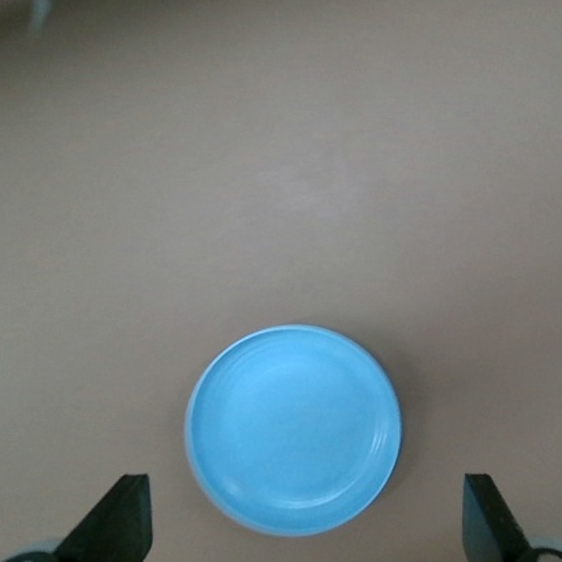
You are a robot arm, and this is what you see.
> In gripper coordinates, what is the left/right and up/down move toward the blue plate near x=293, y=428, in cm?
left by 3.7, then down by 10.5
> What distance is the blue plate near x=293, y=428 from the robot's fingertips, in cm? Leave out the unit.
35.3
